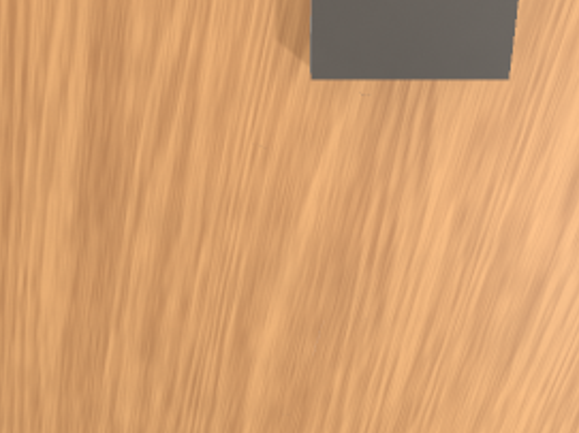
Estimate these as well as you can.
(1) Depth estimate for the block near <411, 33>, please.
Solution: 28.1 cm.
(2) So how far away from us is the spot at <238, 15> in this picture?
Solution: 29.3 cm.
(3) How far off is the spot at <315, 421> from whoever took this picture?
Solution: 37.8 cm.
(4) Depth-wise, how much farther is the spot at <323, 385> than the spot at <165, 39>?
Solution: 7.2 cm.
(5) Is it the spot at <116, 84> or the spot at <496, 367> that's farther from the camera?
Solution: The spot at <496, 367>.
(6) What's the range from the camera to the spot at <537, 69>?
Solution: 30.2 cm.
